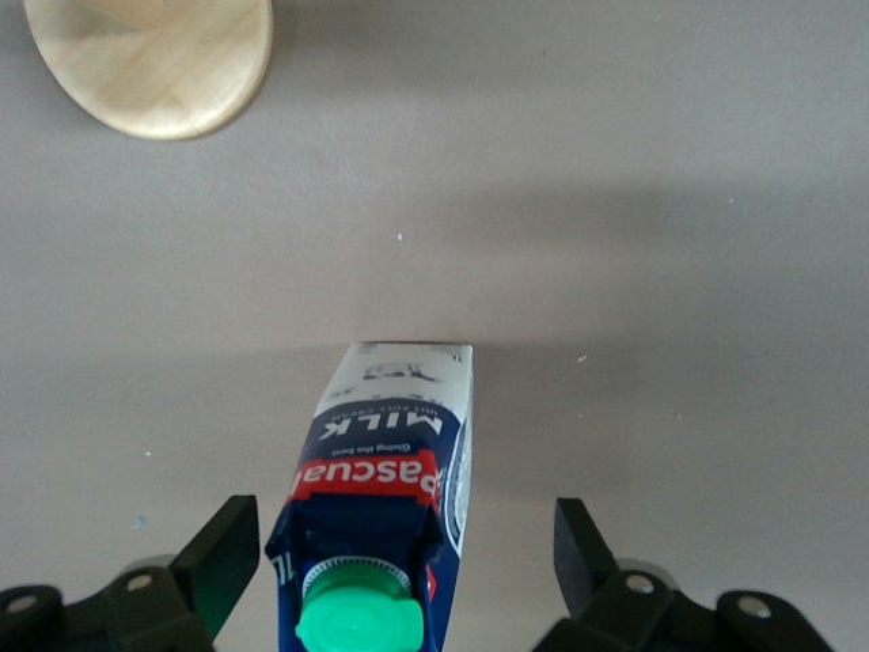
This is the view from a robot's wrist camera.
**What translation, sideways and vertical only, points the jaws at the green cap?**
0.012 meters left and 0.011 meters down

